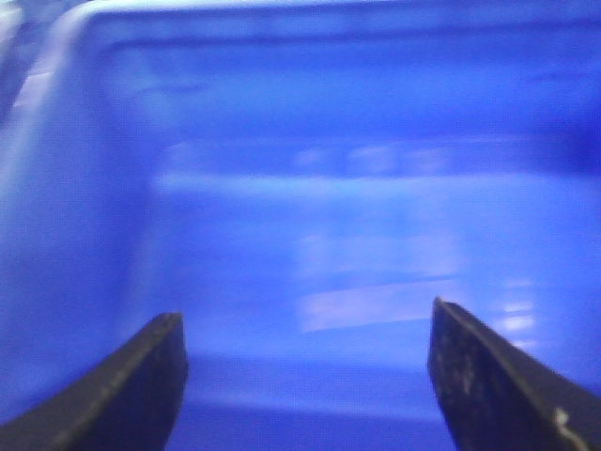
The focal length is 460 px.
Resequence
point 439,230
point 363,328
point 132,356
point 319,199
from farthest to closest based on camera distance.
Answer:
point 319,199 > point 439,230 > point 363,328 > point 132,356

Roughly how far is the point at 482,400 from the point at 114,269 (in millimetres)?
328

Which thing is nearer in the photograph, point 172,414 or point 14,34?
point 172,414

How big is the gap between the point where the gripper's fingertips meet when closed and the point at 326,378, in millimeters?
230

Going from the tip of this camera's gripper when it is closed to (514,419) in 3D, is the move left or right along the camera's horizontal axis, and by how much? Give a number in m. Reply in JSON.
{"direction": "right", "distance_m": 0.035}

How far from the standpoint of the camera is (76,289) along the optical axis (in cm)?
31.8

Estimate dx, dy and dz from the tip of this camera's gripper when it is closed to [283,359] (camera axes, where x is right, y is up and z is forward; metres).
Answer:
(-0.016, -0.075, 0.225)

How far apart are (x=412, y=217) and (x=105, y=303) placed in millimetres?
253

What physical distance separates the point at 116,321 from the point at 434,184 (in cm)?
28.6

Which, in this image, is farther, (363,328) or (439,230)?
(439,230)

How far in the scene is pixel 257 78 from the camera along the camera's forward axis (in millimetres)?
380

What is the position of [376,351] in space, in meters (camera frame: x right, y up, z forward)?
(0.052, -0.099, 0.335)

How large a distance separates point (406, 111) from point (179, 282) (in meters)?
0.24

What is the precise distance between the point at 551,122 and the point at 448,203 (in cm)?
11.1

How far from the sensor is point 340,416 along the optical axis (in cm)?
31.6

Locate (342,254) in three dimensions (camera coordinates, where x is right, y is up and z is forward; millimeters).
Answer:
(32, -32, 381)

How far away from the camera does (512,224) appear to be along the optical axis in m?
0.37

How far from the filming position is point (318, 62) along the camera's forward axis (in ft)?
1.18

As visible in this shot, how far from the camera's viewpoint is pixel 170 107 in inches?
16.62

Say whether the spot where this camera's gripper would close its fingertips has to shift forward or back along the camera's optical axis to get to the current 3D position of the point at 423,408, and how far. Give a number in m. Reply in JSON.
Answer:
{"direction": "forward", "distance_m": 0.194}

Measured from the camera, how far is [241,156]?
17.66 inches

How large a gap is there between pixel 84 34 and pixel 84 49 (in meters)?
0.01

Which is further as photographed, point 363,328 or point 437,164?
point 437,164

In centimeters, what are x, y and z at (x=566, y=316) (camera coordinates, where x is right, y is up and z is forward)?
(18.7, -7.1, 33.0)

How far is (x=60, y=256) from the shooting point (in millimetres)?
302

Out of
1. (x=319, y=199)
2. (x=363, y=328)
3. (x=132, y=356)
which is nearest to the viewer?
(x=132, y=356)

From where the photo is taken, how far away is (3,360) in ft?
0.82
